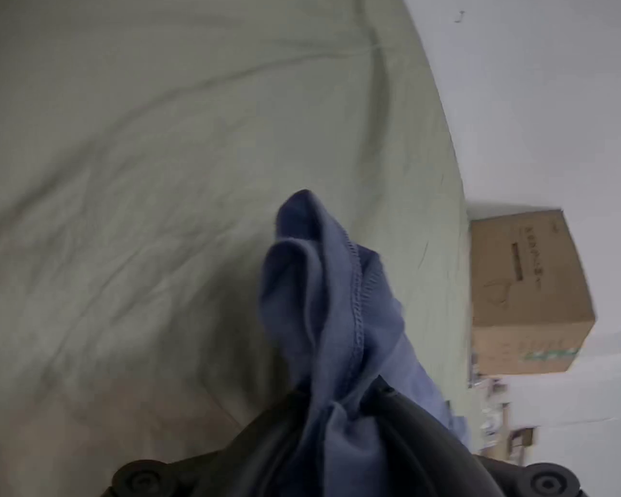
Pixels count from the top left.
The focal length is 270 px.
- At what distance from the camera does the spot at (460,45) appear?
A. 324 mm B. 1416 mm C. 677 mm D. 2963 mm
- C. 677 mm
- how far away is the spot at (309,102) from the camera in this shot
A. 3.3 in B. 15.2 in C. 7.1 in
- C. 7.1 in
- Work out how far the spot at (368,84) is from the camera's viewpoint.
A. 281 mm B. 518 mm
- A. 281 mm
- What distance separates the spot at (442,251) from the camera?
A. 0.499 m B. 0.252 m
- A. 0.499 m
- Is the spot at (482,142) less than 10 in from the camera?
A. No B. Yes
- A. No
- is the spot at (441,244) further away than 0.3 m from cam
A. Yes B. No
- A. Yes
